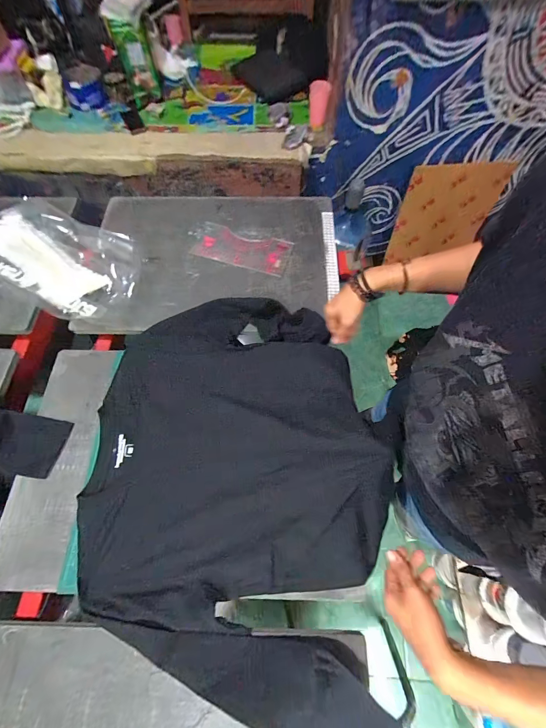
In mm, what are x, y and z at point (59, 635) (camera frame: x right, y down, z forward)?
(-342, 436, 472)

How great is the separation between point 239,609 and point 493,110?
169.6cm

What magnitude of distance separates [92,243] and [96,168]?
881 mm

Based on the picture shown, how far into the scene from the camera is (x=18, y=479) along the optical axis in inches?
22.11

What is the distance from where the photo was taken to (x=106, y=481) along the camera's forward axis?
0.553 meters

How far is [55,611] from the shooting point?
509 millimetres

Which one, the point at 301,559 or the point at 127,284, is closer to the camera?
the point at 301,559

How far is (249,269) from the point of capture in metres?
0.755

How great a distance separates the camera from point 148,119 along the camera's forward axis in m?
1.293

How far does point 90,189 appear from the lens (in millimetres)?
1428

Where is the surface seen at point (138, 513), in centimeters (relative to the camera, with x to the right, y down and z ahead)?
(-24.2, 26.9, 52.8)

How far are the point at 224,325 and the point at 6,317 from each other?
54.9 centimetres

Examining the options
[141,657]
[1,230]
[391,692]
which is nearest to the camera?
[141,657]

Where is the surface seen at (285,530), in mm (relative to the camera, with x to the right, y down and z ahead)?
(22, 288, 508)

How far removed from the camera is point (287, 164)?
125.4 centimetres

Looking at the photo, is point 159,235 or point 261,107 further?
point 261,107

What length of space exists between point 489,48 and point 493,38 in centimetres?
2.3

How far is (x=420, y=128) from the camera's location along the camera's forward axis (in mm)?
1154

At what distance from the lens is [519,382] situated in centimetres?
23.6

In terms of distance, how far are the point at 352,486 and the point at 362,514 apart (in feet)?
0.155

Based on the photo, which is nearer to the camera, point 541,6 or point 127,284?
point 127,284

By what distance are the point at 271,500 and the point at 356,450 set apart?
0.583ft

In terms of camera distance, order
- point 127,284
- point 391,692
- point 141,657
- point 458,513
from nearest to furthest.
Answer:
point 458,513 < point 141,657 < point 127,284 < point 391,692
